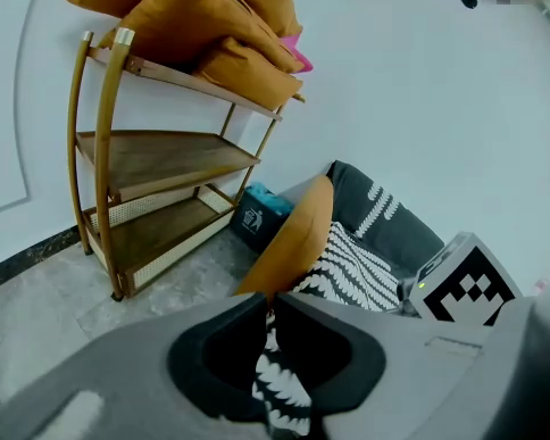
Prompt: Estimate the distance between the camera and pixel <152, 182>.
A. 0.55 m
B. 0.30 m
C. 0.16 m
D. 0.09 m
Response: B

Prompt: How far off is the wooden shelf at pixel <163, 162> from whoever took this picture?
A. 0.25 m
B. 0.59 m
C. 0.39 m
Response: C

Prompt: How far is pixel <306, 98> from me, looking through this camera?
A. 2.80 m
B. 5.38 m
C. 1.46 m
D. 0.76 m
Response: D

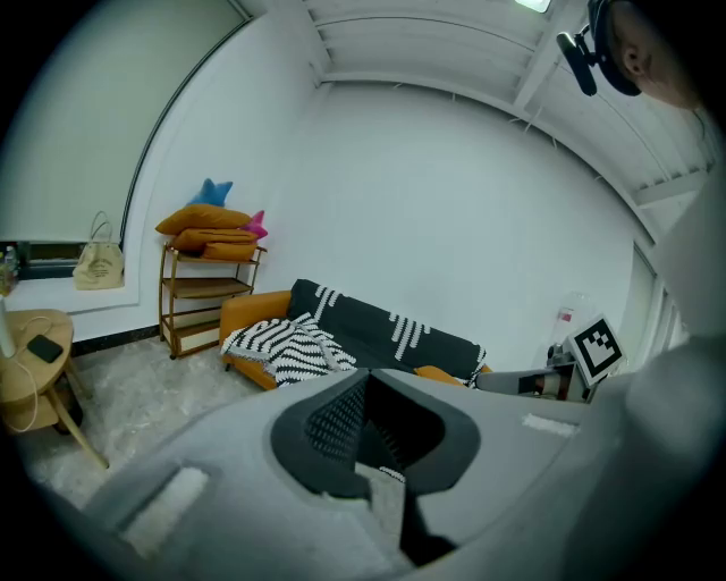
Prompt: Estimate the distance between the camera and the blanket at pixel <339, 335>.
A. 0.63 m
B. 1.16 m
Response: B

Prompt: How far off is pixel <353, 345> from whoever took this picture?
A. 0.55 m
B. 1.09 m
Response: B

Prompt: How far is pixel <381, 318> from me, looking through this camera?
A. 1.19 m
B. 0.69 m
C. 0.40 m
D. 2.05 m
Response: A

